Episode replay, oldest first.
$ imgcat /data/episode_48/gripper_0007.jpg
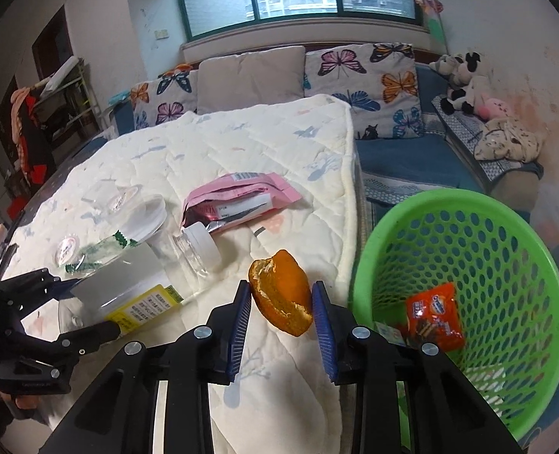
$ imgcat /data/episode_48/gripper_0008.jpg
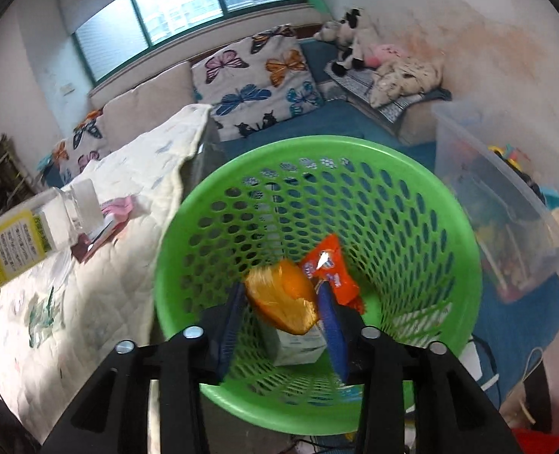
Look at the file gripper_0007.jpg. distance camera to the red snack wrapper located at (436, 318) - 10.7 in
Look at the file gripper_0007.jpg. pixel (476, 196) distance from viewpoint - 7.7 in
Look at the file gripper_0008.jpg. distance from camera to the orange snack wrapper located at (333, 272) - 12.9 in
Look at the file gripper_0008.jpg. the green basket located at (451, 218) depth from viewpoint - 6.3 in
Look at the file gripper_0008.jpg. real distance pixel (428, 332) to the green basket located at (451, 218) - 3.8 in
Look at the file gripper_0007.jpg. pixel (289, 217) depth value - 8.9 in
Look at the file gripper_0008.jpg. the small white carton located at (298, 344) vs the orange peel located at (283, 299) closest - The orange peel
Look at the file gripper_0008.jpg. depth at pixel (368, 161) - 9.1 in
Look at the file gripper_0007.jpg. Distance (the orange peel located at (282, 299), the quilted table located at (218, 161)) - 10.6 in
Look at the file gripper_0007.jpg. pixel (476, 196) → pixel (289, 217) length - 8.6 in
